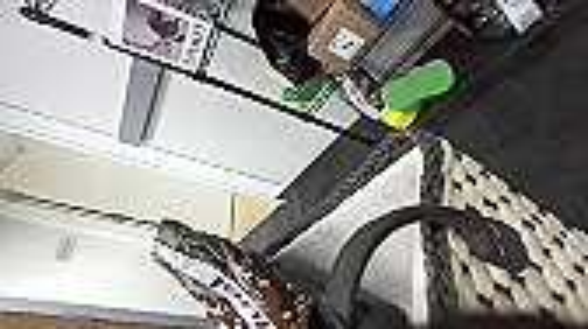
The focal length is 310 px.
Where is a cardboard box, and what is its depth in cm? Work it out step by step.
Pixel: (344, 29)
Endpoints: (323, 22), (359, 50)
Size in pixels = sqrt((359 - 323)**2 + (50 - 22)**2) = 46 px
Physical size ~ 13.0 cm
Depth = focal length * physical size / size in pixels = 310 * 13.0 / 46 = 87.6 cm
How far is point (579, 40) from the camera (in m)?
0.93
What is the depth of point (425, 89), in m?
1.04
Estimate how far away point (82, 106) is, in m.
1.59
